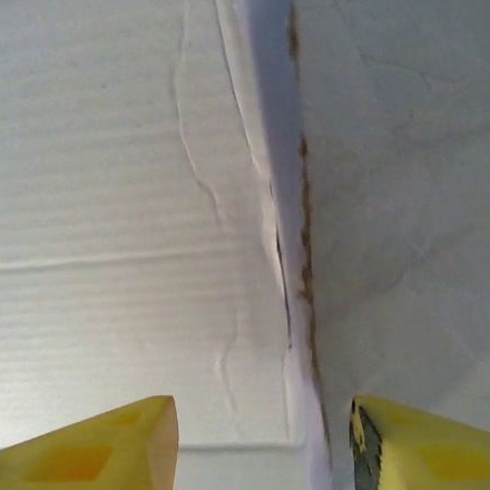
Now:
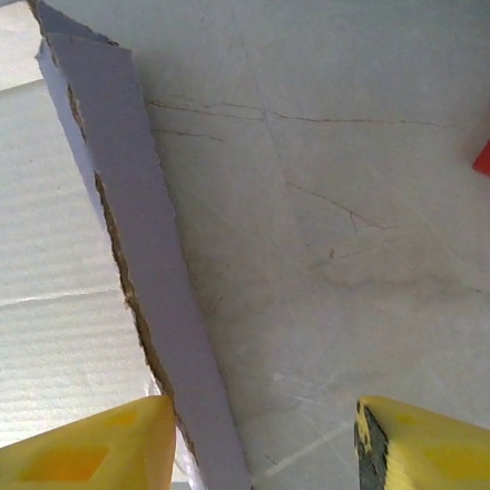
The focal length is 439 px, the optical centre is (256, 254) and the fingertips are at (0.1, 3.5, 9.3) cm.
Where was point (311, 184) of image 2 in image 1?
[383, 54]
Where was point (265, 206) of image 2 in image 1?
[345, 83]
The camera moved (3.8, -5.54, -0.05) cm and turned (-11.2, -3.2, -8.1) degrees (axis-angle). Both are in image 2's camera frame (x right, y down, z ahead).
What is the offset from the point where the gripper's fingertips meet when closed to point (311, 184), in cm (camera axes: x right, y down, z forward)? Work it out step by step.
Same point in image 1: (383, 54)
Lens distortion: small
With the camera's turn undone = (383, 54) rotated by (11.2, 3.2, 8.1) degrees = (464, -41)
Disparity in y = -41 − 184 = -225 px
Pixels from centre = -41 − 254 = -295 px
Depth = (focal length × move down − pixels from centre × move ahead) ÷ disparity = (439 × (-5.54) − (-295) × (-0.05)) ÷ (-225) = (-2432.06 − 14.75) ÷ (-225) = -2446.81 ÷ (-225) = 10.9 cm
Right of the camera = (x − centre x) × depth ÷ focal length = (311 − 256) × 10.9 ÷ 439 = 1.4 cm
Down from the camera = (y − centre y) × depth ÷ focal length = (184 − 254) × 10.9 ÷ 439 = -1.7 cm
Offset = (right, down, depth) − fingertips = (1.4, -1.7, 10.9) − (0.1, 3.5, 9.3) = (1.3, -5.2, 1.6) cm
Between the fingers? no
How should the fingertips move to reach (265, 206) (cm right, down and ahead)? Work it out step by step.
Same point in image 1: (345, 83)
Lens distortion: small
With the camera's turn undone = (345, 83) rotated by (11.2, 3.2, 8.1) degrees = (414, -10)
Disparity in y = -10 − 206 = -216 px
Pixels from centre = -10 − 254 = -264 px
Depth = (focal length × move down − pixels from centre × move ahead) ÷ disparity = (439 × (-5.54) − (-264) × (-0.05)) ÷ (-216) = (-2432.06 − 13.2) ÷ (-216) = -2445.26 ÷ (-216) = 11.3 cm
Right of the camera = (x − centre x) × depth ÷ focal length = (265 − 256) × 11.3 ÷ 439 = 0.2 cm
Down from the camera = (y − centre y) × depth ÷ focal length = (206 − 254) × 11.3 ÷ 439 = -1.2 cm
Offset = (right, down, depth) − fingertips = (0.2, -1.2, 11.3) − (0.1, 3.5, 9.3) = (0.1, -4.7, 2.0) cm
Between the fingers? no
